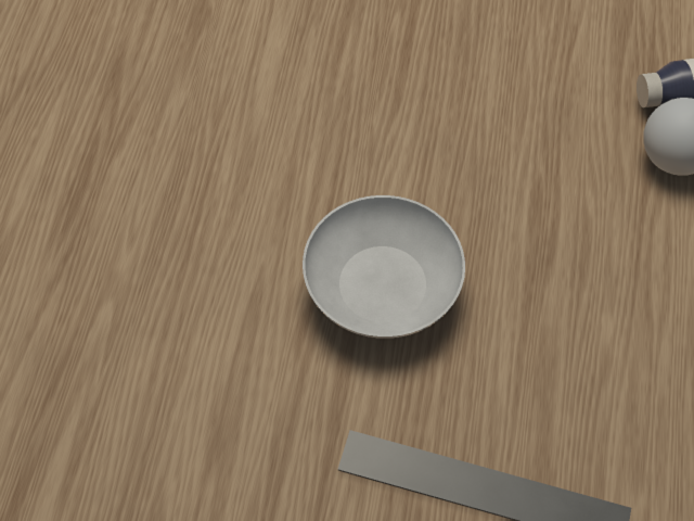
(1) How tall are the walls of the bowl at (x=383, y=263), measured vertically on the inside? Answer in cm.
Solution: 3.4cm
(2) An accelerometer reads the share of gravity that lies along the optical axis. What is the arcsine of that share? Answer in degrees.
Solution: 60 degrees
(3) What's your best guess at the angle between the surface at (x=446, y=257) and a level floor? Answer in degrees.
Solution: 49 degrees
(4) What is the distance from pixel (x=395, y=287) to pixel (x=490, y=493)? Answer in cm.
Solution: 18.7cm
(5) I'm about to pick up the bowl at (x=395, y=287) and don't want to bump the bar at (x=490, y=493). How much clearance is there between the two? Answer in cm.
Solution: 7.3cm
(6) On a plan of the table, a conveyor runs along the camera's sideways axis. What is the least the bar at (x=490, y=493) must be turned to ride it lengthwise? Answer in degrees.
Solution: 16 degrees
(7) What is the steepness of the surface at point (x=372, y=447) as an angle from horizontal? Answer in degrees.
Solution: 0 degrees
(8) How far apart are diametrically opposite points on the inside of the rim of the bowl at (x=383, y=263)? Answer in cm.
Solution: 12.6cm
